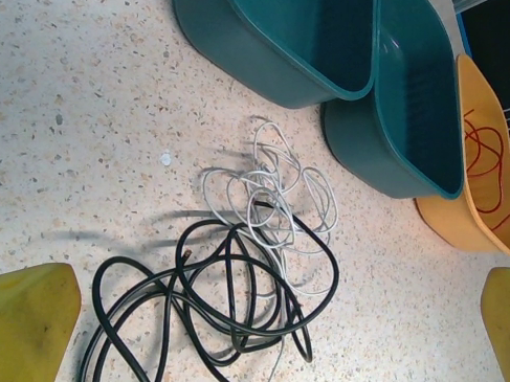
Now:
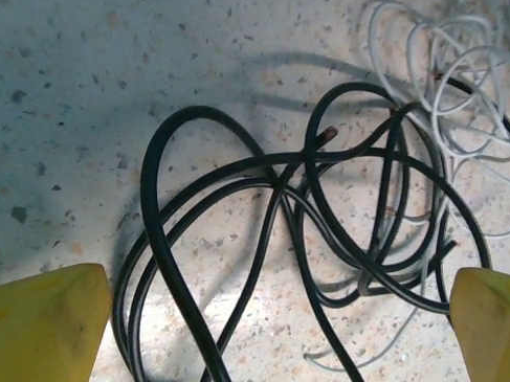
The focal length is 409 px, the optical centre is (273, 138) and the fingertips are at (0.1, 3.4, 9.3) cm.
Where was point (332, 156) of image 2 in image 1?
[196, 266]
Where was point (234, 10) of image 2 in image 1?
[123, 200]
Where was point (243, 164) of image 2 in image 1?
[144, 284]
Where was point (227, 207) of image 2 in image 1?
[139, 315]
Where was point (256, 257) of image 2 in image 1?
[163, 342]
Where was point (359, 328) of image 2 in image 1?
[248, 381]
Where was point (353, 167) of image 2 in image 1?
[215, 271]
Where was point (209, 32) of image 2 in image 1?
[111, 215]
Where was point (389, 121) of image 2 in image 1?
[227, 237]
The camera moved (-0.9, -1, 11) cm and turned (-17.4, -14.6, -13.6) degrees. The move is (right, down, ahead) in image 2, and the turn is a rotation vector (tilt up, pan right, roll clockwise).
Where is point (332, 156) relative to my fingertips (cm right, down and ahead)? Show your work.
Same point in image 1: (196, 266)
Lens distortion: small
Without the rotation = (196, 266) rotated by (17.4, 14.6, 13.6) degrees = (290, 129)
Parallax in x = 290 - 332 = -42 px
Pixels from centre = 290 - 273 = 17 px
Depth = (focal length * move right - pixels from centre * move ahead) / parallax = (409 * (-0.9) - 17 * 11) / (-42) = (-368.1 - 187) / (-42) = -555.1 / (-42) = 13.2 cm
Right of the camera = (x - centre x) * depth / focal length = (332 - 273) * 13.2 / 409 = 1.9 cm
Down from the camera = (y - centre y) * depth / focal length = (156 - 138) * 13.2 / 409 = 0.6 cm
From the fingertips = (right, down, depth) - fingertips = (1.9, 0.6, 13.2) - (0.1, 3.4, 9.3) = (1.8, -2.8, 3.9) cm
If I closed now, would that point be between the fingertips? no
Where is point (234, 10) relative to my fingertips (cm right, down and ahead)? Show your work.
Same point in image 1: (123, 200)
Lens distortion: small
Without the rotation = (123, 200) rotated by (17.4, 14.6, 13.6) degrees = (237, 52)
Parallax in y = 52 - 10 = 42 px
Pixels from centre = 52 - 138 = -86 px
Depth = (focal length * move down - pixels from centre * move ahead) / parallax = (409 * (-1) - (-86) * 11) / 42 = (-409 - (-946)) / 42 = 537 / 42 = 12.8 cm
Right of the camera = (x - centre x) * depth / focal length = (234 - 273) * 12.8 / 409 = -1.2 cm
Down from the camera = (y - centre y) * depth / focal length = (10 - 138) * 12.8 / 409 = -4.0 cm
From the fingertips = (right, down, depth) - fingertips = (-1.2, -4.0, 12.8) - (0.1, 3.4, 9.3) = (-1.3, -7.4, 3.5) cm
If I closed now, would that point be between the fingertips? no
